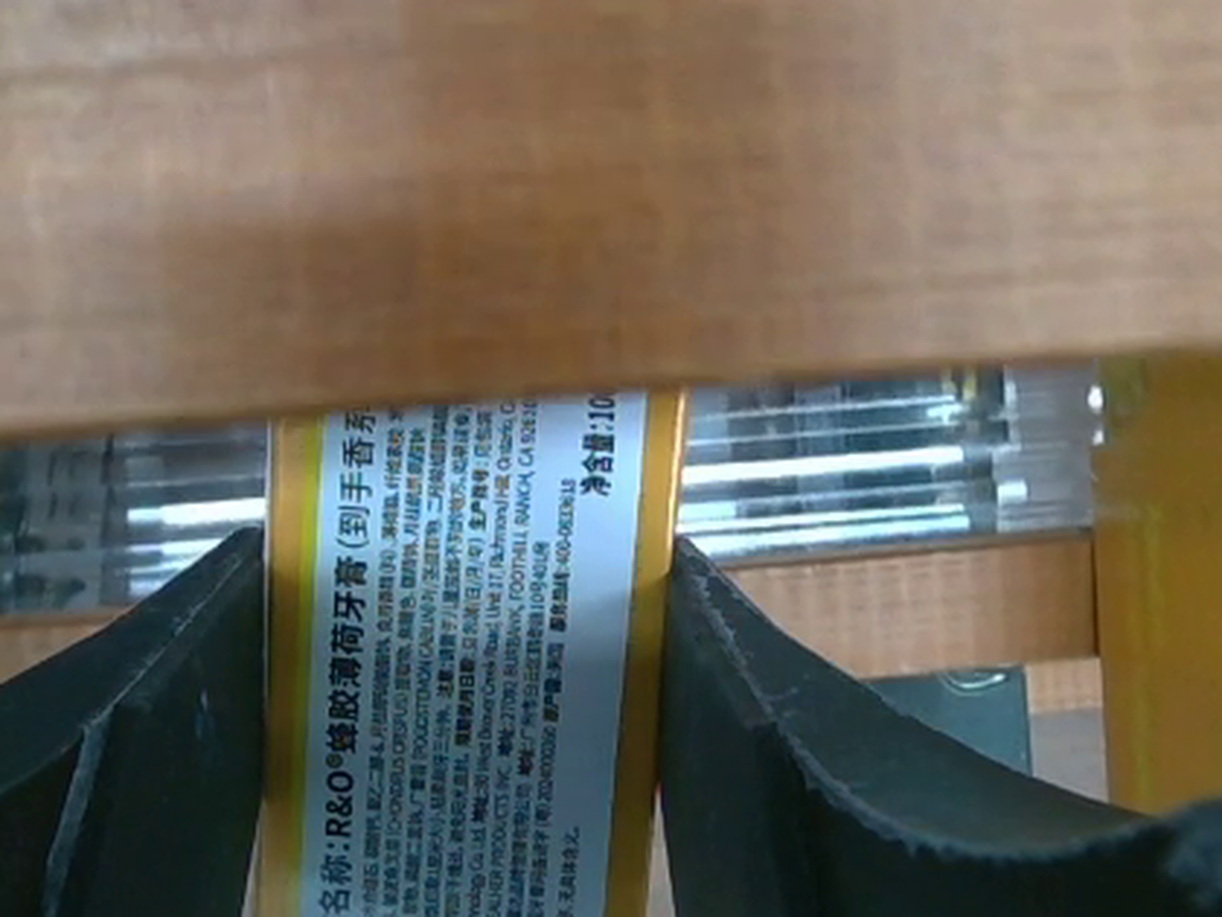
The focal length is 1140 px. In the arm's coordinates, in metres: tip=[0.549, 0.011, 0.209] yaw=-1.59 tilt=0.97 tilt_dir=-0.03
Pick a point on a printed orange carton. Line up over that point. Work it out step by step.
Printed orange carton: pixel (455, 880)
Where the gripper would land: (465, 554)
Gap right in the picture ≈ 0.000 m
Gap up in the picture ≈ -0.033 m
Picture right, in the arm's axes = (cos(yaw), sin(yaw)) = (cos(-1.59), sin(-1.59)) = (-0.019, -1.000)
Picture up, in the arm's axes = (-sin(yaw), cos(yaw)) = (1.000, -0.019)
Move = gap right × picture right + gap up × picture up = 0.000 × (-0.019, -1.000) + (-0.033) × (1.000, -0.019) = (-0.033, 0.001) m
Target = tip + move = (0.549, 0.011) + (-0.033, 0.001) = (0.516, 0.012) m
Distance to move = √((-0.033)² + 0.001²) = 0.033 m
Lined up before moving (within 0.02 m)? 0.033 ≥ 0.02, so no
